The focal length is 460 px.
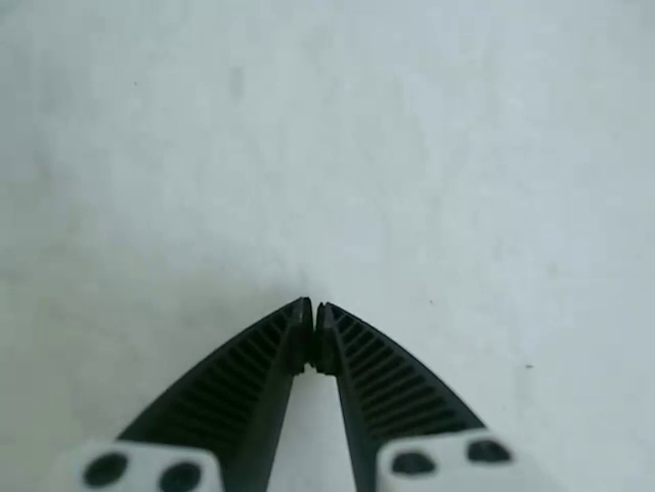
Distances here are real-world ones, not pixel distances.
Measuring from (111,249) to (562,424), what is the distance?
14.9 centimetres

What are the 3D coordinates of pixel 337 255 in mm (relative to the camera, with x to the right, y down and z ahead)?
(0, 3, 140)

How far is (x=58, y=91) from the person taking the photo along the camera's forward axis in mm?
130

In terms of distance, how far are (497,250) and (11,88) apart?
0.492 ft

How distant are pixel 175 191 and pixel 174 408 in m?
0.067

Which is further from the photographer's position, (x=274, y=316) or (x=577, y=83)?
(x=577, y=83)

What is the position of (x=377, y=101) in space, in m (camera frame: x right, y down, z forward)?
(0.012, -0.045, 0.143)

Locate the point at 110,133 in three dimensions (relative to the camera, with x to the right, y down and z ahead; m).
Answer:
(-0.065, -0.032, 0.132)

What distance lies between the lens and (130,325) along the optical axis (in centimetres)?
13.0

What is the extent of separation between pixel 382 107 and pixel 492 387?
9.5cm

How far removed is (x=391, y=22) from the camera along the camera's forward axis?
144 millimetres

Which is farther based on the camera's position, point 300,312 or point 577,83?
point 577,83

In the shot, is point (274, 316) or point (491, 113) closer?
point (274, 316)

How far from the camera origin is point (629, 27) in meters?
0.155

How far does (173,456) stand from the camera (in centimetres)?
7.3

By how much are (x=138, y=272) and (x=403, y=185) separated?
0.082m

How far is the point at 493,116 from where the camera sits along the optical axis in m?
0.149

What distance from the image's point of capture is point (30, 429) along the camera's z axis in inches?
5.00

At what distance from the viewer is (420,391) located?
9.2 centimetres

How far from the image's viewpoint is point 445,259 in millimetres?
145

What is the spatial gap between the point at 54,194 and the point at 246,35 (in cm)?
7.1
